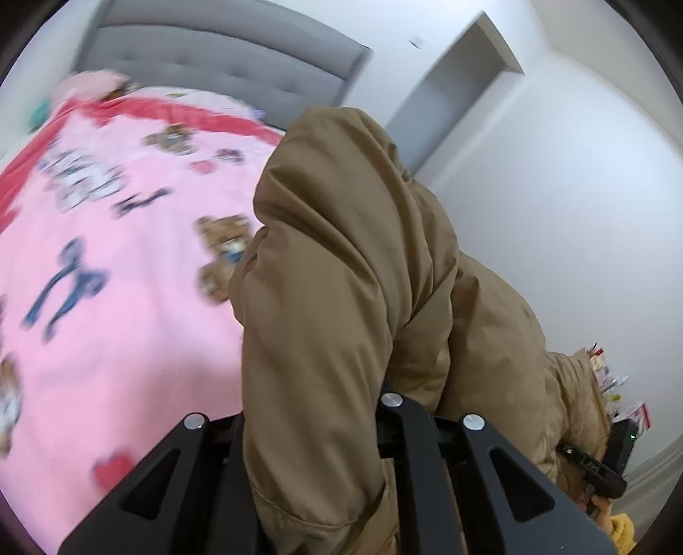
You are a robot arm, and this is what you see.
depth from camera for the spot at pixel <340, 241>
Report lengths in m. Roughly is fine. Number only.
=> 0.08
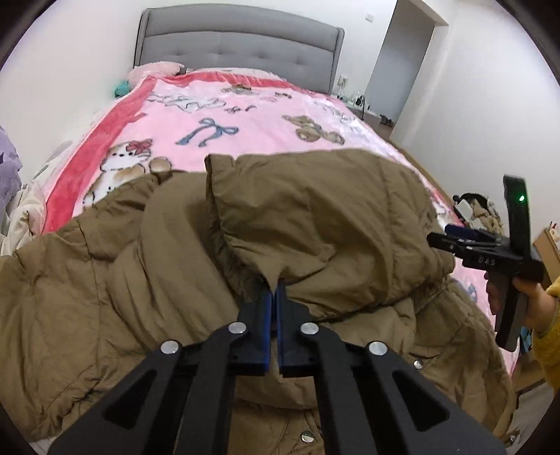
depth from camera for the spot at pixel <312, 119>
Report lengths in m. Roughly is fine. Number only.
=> 0.74
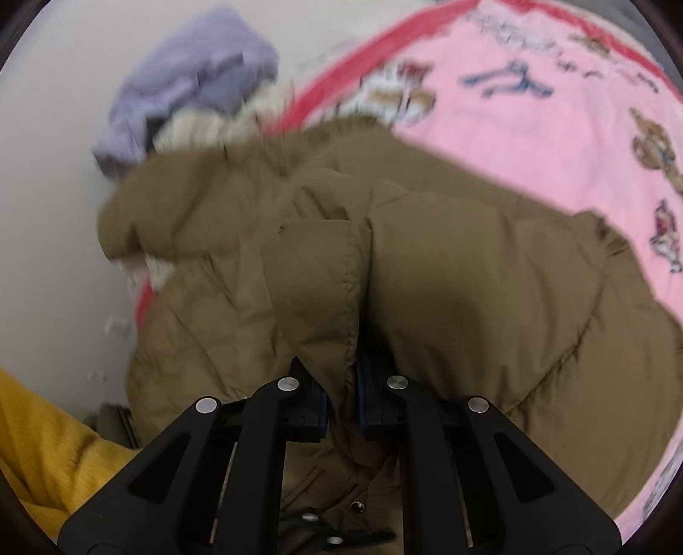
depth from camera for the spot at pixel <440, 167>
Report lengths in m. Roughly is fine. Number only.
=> 0.17
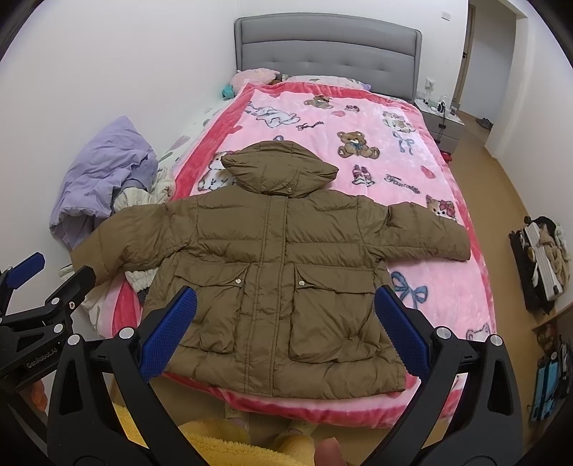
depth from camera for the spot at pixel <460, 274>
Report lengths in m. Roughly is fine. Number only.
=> 0.51
